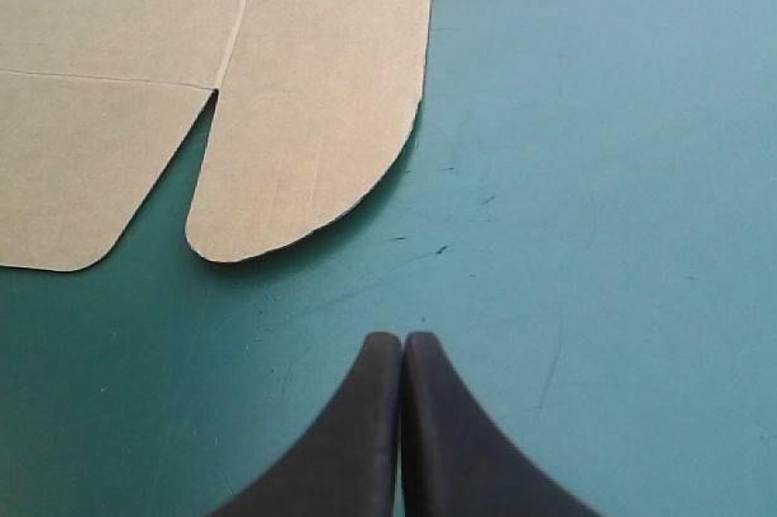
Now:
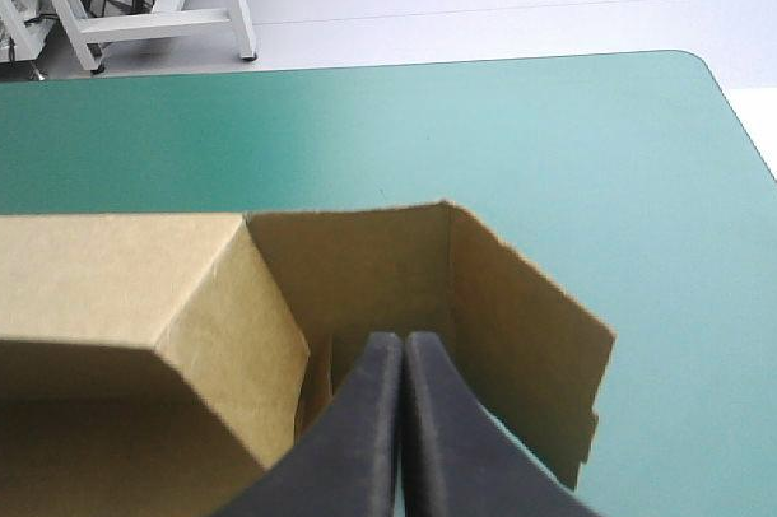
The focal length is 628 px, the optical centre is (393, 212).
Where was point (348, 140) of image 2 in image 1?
out of view
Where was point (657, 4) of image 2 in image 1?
out of view
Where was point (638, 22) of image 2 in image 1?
out of view
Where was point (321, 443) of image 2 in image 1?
on the gripper
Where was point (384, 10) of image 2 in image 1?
out of view
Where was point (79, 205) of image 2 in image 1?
out of view
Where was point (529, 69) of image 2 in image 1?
out of view
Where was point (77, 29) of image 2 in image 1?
out of view
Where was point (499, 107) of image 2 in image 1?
out of view
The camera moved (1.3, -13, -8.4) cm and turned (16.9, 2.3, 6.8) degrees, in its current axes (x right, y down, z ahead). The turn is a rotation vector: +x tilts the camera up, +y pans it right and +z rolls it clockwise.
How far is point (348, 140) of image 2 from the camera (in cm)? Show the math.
Match in image 1: out of view, so can't triangulate
Depth ~ 61.5 cm
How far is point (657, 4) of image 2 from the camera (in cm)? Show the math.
Match in image 1: out of view, so can't triangulate
Depth ~ 184.2 cm
